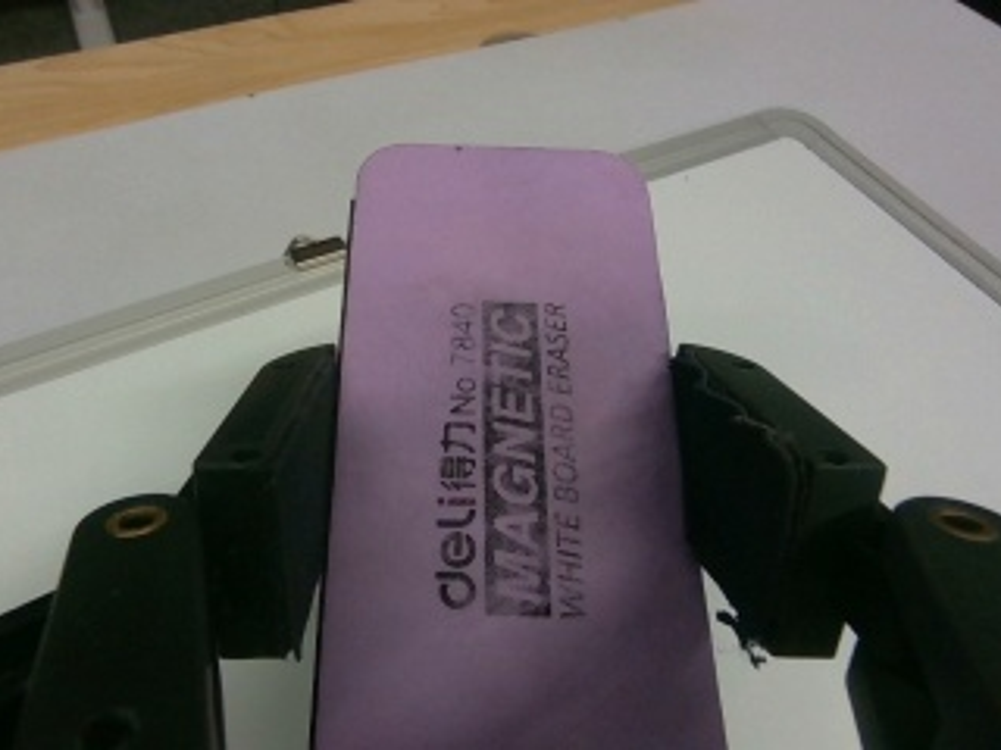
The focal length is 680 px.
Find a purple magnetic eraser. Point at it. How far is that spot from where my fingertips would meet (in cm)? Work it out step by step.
Where the fingertips would meet: pixel (499, 420), depth ≈ 11.4 cm
Purple magnetic eraser: pixel (517, 620), depth ≈ 7.9 cm
Forward = object depth − fingertip depth = 7.9 − 11.4 = -3.5 cm
Right of the fingertips ≈ -0.1 cm
Down from the fingertips ≈ 2.1 cm
Straight-line distance = √(forward² + right² + down²) = √((-3.5)² + (-0.1)² + 2.1²) = 4.1 cm
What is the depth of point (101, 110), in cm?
30.7
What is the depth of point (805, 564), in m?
0.069
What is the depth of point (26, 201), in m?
0.252
